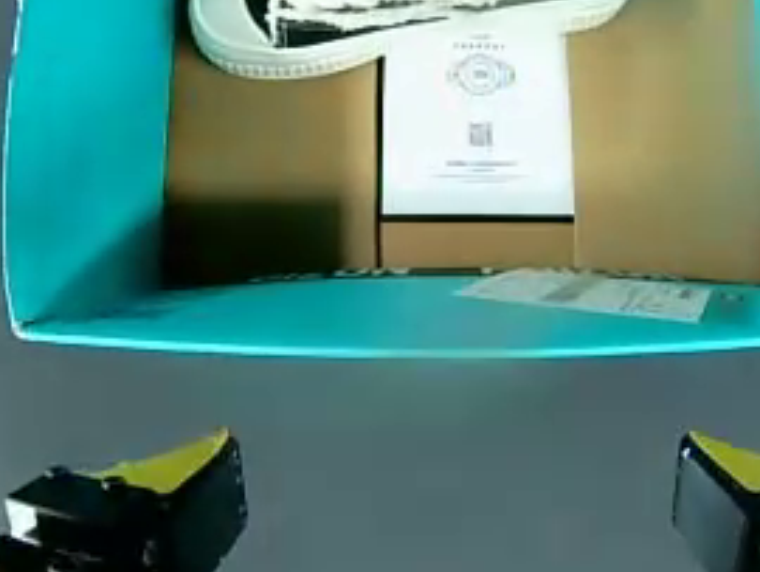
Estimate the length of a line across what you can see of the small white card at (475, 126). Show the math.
Real size ≈ 11.2 cm
Endpoints: (384, 126), (570, 126)
Apparent size = 570 - 384 = 186 px
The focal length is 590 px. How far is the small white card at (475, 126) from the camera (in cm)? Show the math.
Depth = focal length · real size / apparent size = 590 · 11.2 / 186 = 35.5 cm
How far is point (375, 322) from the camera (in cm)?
22.6
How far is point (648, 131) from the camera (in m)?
0.348
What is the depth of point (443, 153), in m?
0.351
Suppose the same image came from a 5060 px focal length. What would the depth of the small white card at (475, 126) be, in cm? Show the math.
Depth = focal length · real size / apparent size = 5060 · 11.2 / 186 = 304.7 cm
